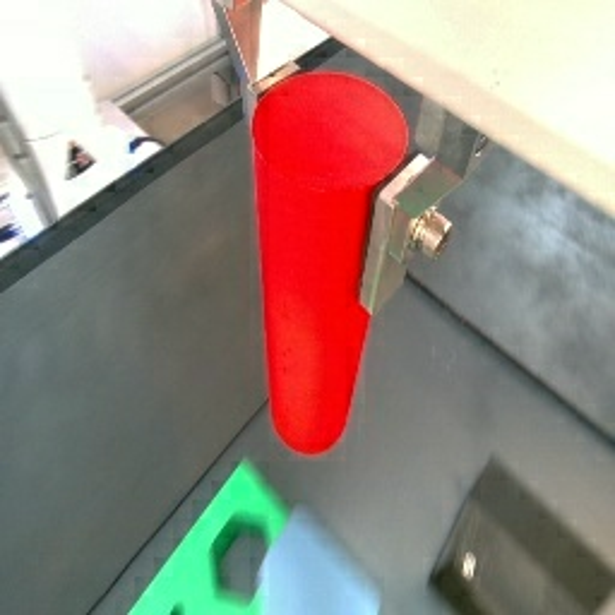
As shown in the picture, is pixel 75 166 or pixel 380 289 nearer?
pixel 380 289

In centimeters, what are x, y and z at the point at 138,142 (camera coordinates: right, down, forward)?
(-24.4, -18.9, 56.2)

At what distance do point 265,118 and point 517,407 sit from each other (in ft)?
1.368

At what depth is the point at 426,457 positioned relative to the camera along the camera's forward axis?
0.398 metres

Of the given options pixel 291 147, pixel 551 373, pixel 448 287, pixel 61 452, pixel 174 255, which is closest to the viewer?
pixel 291 147

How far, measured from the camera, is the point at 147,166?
39.3cm

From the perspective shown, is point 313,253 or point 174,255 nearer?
point 313,253

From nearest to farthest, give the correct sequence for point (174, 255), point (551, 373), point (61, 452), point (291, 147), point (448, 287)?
point (291, 147)
point (61, 452)
point (174, 255)
point (551, 373)
point (448, 287)

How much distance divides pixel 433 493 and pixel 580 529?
0.141 metres

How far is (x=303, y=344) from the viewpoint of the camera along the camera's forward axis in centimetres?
16.3

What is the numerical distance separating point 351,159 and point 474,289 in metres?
0.402

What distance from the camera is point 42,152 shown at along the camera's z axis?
0.409m

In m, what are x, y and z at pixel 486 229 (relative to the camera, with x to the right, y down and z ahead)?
(0.229, -0.075, 0.460)

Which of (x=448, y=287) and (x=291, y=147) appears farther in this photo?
(x=448, y=287)

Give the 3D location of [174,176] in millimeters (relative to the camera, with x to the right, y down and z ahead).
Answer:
(-122, -97, 362)

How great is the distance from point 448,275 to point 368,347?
0.127m

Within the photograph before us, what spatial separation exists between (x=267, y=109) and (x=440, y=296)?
0.407 m

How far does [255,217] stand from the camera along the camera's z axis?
0.408m

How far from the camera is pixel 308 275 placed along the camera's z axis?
136 millimetres

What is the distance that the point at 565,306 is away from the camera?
0.420 meters

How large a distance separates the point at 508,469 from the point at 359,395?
0.541ft

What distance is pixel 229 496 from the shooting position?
13.02 inches

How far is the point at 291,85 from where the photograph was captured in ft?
0.452
